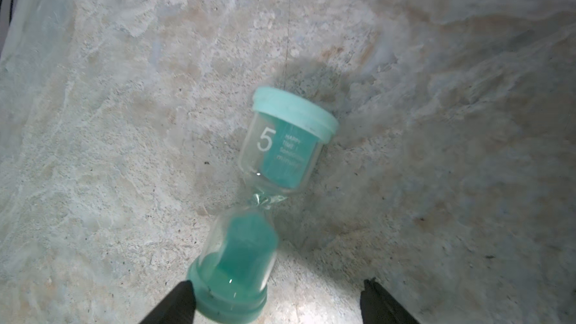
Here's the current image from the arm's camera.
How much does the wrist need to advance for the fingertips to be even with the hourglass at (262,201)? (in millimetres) In the pointing direction, the distance still to close between the jaws and the hourglass at (262,201) is 48 mm.
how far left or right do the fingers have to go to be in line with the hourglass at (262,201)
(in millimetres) In the left-right direction, the hourglass at (262,201) is displaced from the claw by 7 mm to the left.
